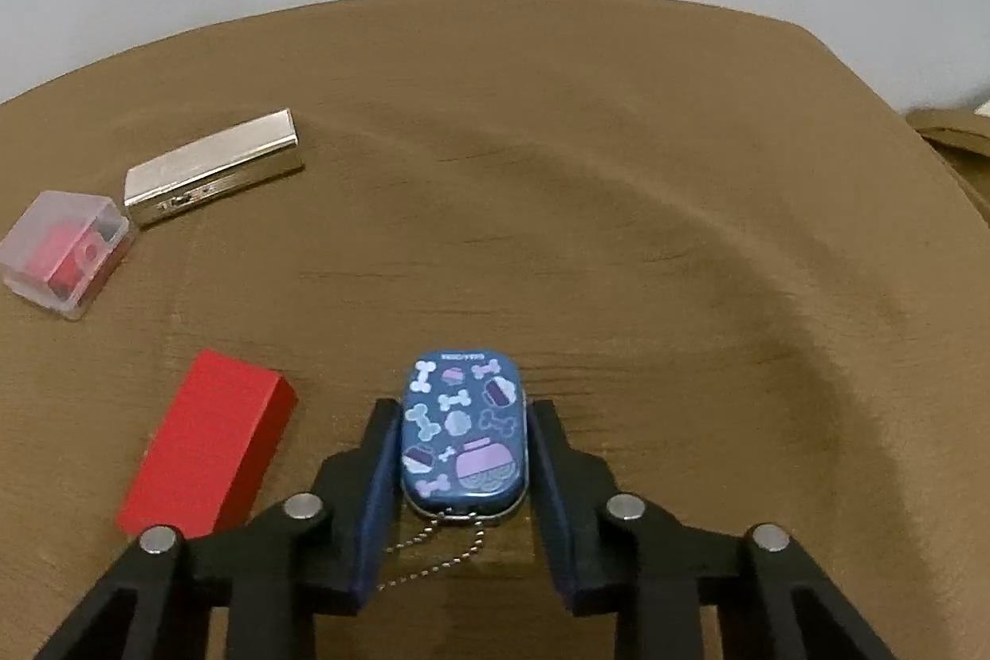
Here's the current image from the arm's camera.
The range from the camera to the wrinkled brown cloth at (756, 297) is 14 cm.
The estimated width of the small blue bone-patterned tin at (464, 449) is 3 cm.
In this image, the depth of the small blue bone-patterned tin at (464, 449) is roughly 10 cm.
